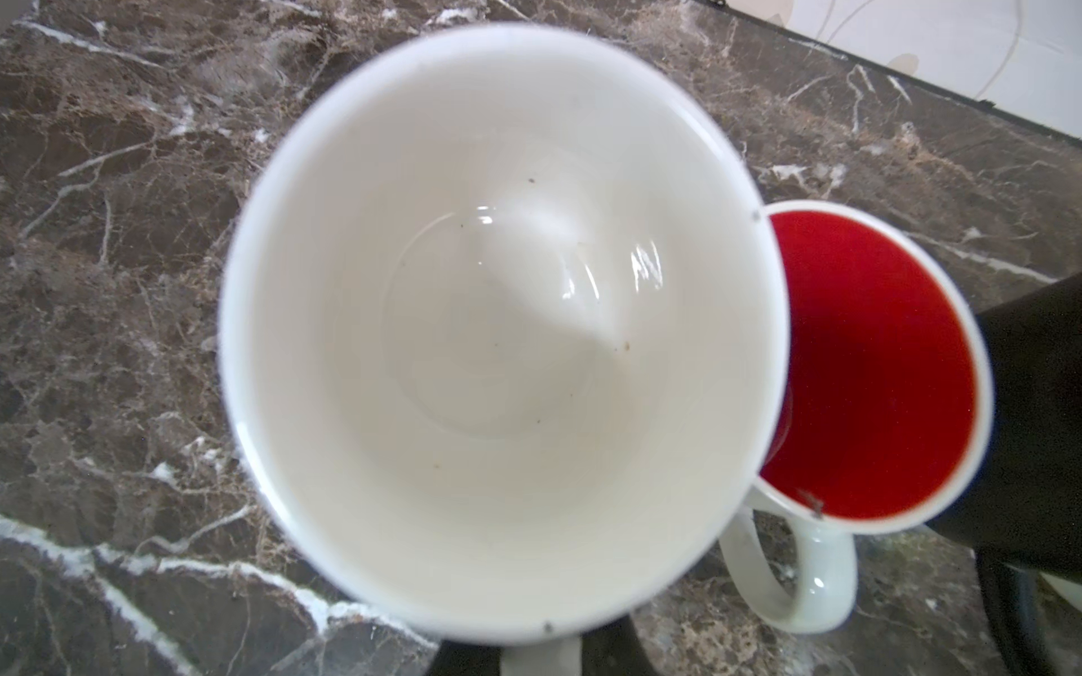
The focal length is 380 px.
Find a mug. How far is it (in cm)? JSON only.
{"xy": [881, 440], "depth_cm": 11.3}
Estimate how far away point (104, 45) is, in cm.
21.9
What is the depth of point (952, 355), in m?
0.103
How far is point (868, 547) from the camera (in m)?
0.166
